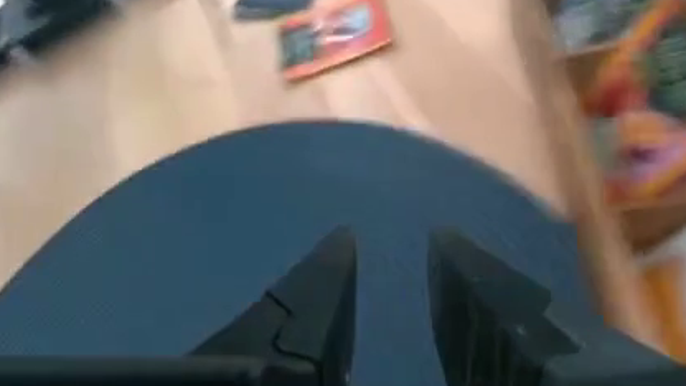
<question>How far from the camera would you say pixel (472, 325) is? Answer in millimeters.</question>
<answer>81 millimeters</answer>
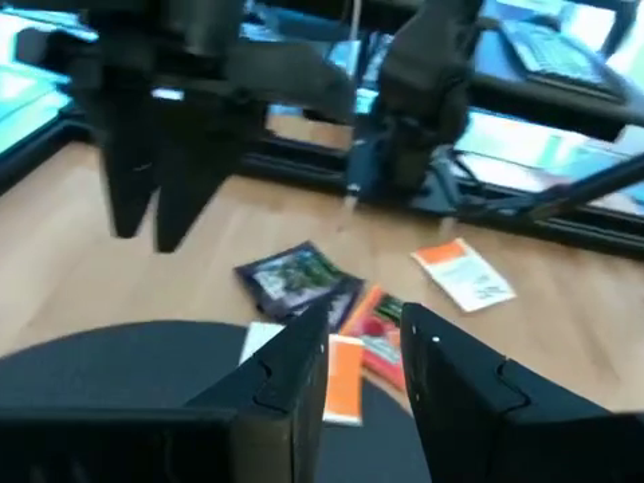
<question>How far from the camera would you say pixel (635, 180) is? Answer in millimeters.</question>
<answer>424 millimeters</answer>
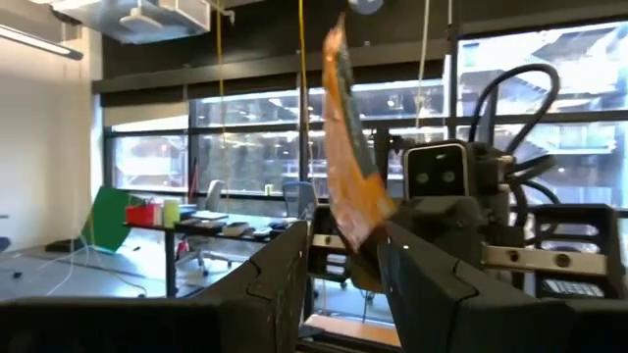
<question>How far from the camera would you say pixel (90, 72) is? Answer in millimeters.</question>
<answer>4131 millimeters</answer>
